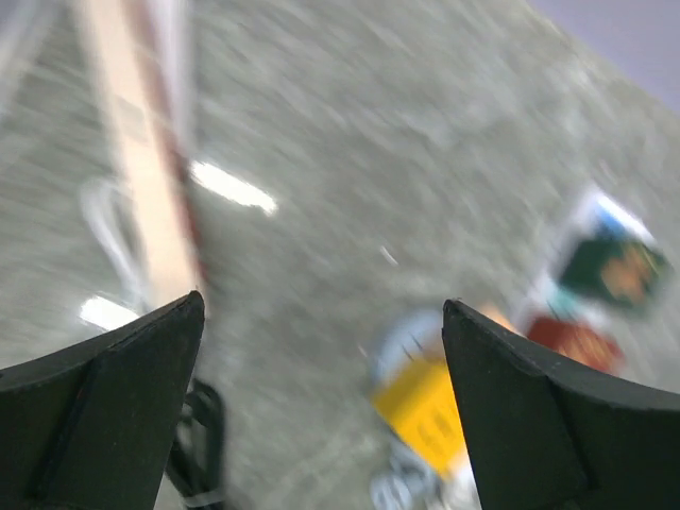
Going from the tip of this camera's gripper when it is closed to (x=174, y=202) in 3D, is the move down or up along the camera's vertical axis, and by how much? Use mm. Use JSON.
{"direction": "up", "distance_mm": 56}

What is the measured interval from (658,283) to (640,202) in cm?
13.6

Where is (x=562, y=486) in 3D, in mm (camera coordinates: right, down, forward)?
(38, 39, 70)

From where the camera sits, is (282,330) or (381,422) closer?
(282,330)

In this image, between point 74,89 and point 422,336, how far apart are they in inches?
13.55

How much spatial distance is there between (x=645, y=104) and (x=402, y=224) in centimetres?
29.3

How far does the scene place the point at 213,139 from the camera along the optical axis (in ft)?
1.113

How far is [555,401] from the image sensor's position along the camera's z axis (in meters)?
0.072

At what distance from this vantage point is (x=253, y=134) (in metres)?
0.346

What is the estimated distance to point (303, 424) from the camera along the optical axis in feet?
1.241

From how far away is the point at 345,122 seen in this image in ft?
1.185

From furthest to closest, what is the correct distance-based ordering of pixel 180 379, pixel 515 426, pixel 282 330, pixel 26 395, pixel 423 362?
pixel 282 330
pixel 423 362
pixel 180 379
pixel 515 426
pixel 26 395

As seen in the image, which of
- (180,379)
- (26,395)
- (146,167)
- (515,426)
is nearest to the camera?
(26,395)

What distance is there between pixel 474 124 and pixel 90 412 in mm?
385

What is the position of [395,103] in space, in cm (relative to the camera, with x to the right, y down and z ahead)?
(5.1, -13.7, 36.9)

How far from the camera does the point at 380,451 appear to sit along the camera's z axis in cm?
39.7

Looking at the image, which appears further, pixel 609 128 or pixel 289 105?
pixel 609 128

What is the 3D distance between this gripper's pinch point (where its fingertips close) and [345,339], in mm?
237

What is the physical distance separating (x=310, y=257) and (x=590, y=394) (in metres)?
0.305

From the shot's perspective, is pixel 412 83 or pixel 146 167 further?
pixel 412 83

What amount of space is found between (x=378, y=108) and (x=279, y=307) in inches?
7.68

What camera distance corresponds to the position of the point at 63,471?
0.075 metres

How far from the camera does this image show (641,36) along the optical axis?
0.362 m

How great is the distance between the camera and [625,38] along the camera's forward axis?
1.223 feet

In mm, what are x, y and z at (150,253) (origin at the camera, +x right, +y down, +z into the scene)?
(-131, -3, 289)

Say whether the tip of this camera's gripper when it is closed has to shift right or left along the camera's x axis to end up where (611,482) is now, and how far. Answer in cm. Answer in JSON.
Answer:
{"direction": "right", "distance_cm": 4.6}

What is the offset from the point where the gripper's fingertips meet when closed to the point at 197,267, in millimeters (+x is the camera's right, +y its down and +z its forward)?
(-103, -10, 172)
